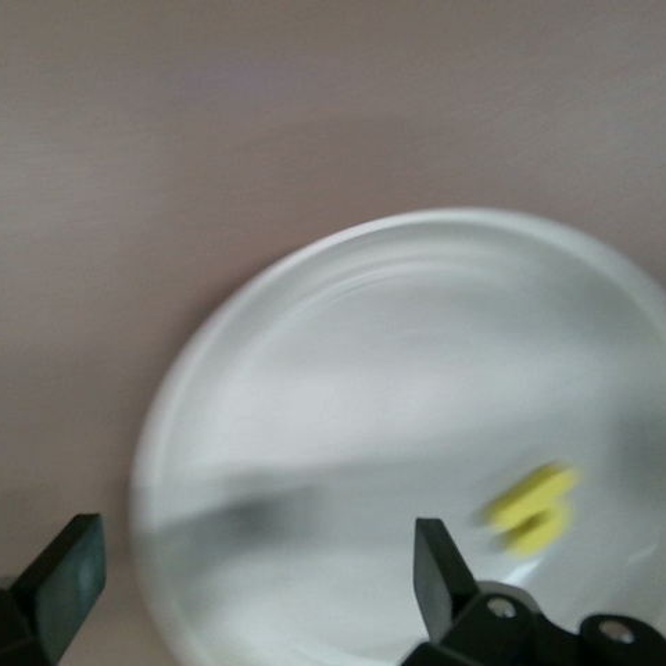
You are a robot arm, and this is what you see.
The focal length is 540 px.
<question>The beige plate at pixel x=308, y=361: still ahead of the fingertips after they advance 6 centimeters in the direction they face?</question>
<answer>No</answer>
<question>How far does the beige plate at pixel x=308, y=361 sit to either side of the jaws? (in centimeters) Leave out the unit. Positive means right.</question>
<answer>1.4</answer>
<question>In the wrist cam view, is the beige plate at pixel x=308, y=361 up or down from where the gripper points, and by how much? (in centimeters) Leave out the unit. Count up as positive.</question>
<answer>4.7</answer>
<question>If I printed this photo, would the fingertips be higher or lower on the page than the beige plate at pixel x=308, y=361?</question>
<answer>Lower</answer>
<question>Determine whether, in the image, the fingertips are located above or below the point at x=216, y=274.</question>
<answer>Below</answer>
